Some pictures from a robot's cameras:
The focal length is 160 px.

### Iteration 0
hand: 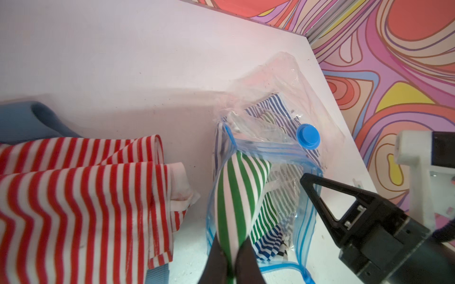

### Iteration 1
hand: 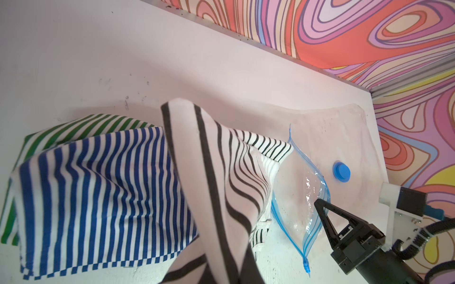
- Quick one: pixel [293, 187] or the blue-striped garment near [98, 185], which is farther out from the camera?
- That would be pixel [293, 187].
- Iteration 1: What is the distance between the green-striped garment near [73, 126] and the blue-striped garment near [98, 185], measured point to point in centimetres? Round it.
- Around 8 cm, point to point.
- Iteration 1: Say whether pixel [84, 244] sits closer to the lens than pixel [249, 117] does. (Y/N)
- Y.
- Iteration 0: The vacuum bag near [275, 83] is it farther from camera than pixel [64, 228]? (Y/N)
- Y.
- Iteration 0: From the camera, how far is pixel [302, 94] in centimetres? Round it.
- Roughly 45 cm.
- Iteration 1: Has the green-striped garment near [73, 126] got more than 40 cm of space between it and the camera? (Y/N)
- N.
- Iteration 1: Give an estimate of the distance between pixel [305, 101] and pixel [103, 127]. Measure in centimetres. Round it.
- Best guess: 47 cm.
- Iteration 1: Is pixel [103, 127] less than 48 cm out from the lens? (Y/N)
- Y.
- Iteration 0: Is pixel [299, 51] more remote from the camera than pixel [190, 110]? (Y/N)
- Y.
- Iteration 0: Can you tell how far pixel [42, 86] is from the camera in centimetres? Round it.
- That's 18 cm.
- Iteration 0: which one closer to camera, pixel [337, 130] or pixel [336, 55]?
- Should be pixel [337, 130].
